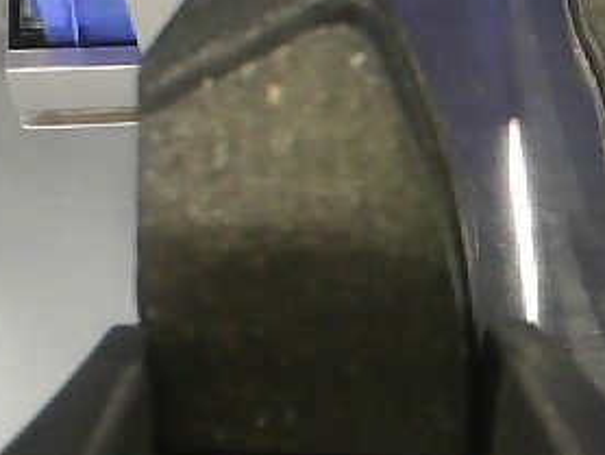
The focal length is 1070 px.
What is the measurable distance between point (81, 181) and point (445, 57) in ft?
2.944

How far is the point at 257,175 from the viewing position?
11.2 cm

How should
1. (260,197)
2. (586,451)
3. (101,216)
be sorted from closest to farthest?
(586,451) → (260,197) → (101,216)

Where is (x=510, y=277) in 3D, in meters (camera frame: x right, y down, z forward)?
(0.071, 0.017, 0.369)

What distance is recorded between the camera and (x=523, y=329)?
0.387 ft

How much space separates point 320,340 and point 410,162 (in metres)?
0.021

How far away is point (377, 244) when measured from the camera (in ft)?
0.360

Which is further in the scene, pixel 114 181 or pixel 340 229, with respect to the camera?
pixel 114 181

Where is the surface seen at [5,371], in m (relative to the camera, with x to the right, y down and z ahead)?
(-0.315, 0.151, 1.169)

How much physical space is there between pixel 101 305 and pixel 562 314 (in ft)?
2.893

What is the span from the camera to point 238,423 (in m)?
0.120

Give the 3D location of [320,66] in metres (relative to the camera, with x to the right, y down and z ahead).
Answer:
(0.002, -0.016, 0.106)

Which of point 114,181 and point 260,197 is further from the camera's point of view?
point 114,181

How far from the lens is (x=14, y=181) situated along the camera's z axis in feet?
4.098

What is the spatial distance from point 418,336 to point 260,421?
2.0cm

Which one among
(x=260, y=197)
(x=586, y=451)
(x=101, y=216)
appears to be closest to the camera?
(x=586, y=451)

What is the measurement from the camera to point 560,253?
14.66 inches

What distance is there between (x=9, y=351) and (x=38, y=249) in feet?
0.385

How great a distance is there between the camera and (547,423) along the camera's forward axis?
3.81 inches

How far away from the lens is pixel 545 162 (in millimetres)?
385

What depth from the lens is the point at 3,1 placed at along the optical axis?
4.387ft

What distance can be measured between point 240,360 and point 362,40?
3.7cm

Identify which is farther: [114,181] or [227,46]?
[114,181]
